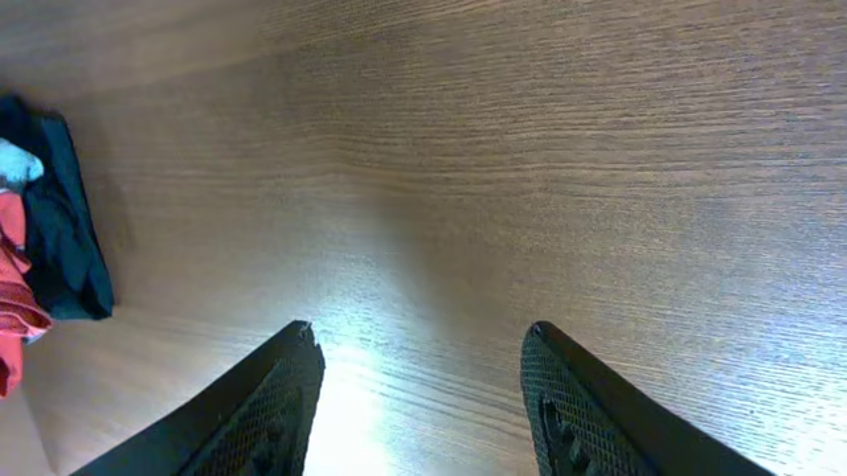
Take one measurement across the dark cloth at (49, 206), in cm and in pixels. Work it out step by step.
True size ≈ 26.0 cm
Edge pixels: (24, 106), (77, 317)
Size in the image = sqrt((77 - 24)^2 + (317 - 106)^2) = 218 px
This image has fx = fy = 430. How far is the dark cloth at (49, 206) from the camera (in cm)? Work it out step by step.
Distance from the camera = focal length * true size / size in the image = 430 * 26.0 / 218 = 51.3 cm
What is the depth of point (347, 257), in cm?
33.3
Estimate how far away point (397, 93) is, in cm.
27.8
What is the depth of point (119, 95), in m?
0.420
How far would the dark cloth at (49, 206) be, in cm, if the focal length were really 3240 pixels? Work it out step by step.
Distance from the camera = focal length * true size / size in the image = 3240 * 26.0 / 218 = 386.4 cm
